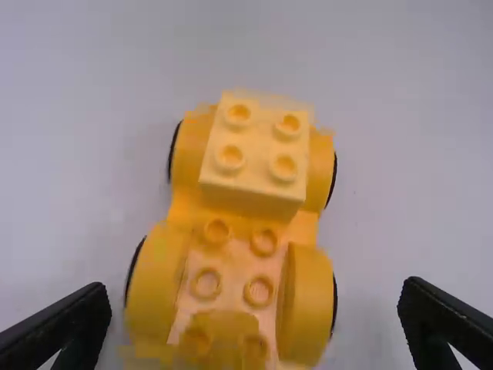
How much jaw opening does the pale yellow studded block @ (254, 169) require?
3.2 cm
